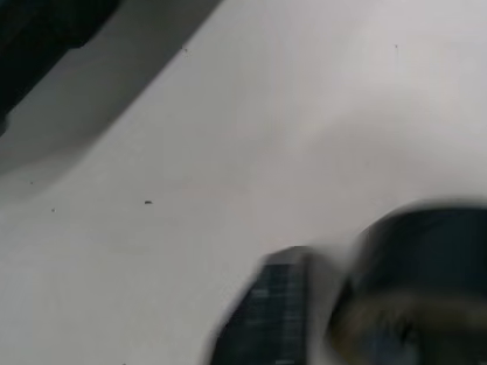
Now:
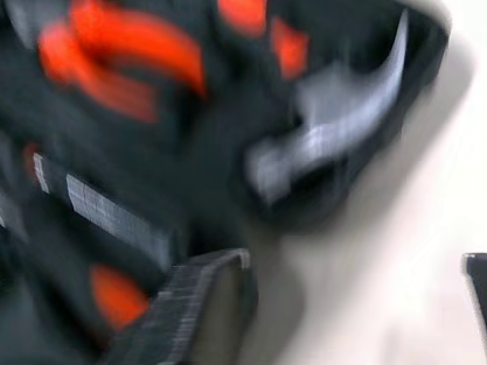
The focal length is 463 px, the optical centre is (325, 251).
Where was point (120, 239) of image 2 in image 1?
out of view
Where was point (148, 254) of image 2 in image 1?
out of view
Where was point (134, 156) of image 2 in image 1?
out of view
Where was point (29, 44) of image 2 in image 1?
out of view
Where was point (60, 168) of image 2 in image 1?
out of view
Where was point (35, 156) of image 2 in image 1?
out of view
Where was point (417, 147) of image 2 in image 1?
out of view
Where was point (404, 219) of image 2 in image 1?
out of view
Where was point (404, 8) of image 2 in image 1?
out of view
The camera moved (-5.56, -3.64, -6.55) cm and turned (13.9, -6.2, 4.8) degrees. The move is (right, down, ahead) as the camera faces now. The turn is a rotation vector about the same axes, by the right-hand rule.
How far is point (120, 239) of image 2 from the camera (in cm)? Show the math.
Same point in image 1: out of view, so can't triangulate
Depth by eye ≈ 19.3 cm
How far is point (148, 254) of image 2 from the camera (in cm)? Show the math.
Same point in image 1: out of view, so can't triangulate
Depth by eye ≈ 18.6 cm
